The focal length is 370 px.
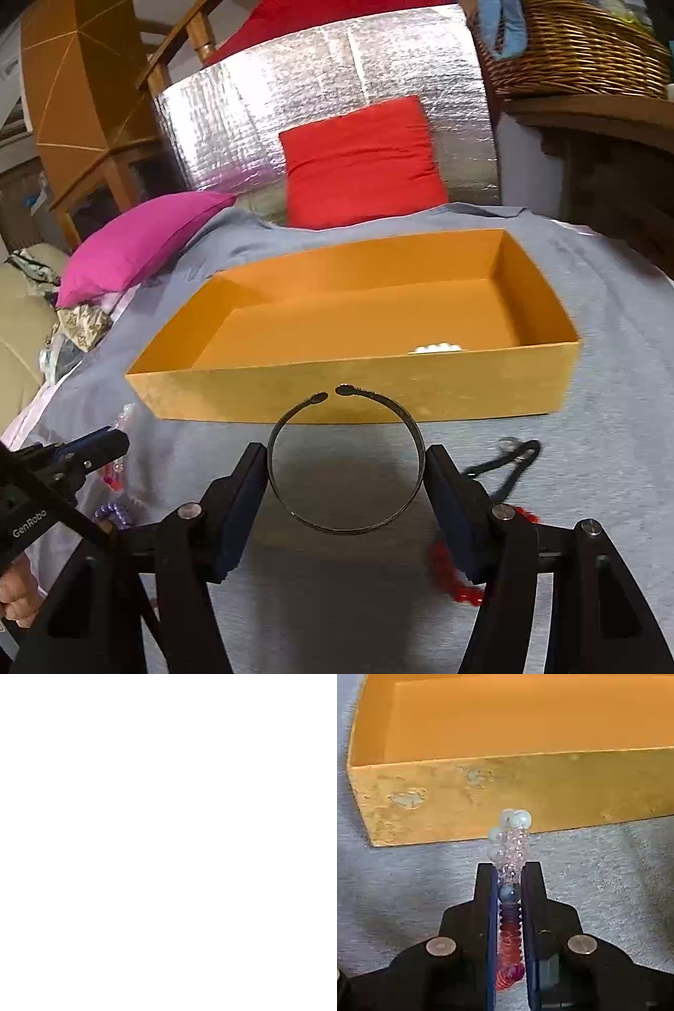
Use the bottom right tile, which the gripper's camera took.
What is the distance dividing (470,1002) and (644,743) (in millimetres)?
264

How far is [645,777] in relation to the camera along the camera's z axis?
19.7cm

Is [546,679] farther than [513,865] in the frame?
Yes

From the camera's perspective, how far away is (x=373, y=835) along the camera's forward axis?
0.200 metres

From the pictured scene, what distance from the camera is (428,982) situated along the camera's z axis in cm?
6.9

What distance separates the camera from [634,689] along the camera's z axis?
0.335 m

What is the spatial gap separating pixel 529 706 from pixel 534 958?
268mm

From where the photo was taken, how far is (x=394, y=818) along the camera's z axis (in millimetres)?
191

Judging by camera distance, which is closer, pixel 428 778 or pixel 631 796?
pixel 428 778

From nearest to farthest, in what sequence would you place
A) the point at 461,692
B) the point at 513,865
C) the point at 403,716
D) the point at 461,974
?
the point at 461,974 < the point at 513,865 < the point at 403,716 < the point at 461,692

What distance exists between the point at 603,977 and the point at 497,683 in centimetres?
31.4

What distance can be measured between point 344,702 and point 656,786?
279 millimetres

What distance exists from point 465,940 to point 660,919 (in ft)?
0.473

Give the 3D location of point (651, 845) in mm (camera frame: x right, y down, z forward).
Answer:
(91, 4, 221)

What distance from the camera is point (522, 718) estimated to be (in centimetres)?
29.3

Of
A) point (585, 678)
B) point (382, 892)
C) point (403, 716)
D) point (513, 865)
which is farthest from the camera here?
point (585, 678)

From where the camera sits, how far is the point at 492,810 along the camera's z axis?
0.652 feet

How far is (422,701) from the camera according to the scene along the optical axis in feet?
0.999

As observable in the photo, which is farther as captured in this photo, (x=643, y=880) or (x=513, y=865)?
(x=643, y=880)

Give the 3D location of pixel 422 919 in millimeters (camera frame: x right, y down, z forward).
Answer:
(-43, 41, 190)

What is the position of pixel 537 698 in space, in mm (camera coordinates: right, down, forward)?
(29, -127, 314)

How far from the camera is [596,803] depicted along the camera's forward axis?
0.684 ft

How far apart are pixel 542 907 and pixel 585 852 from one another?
5.02 inches
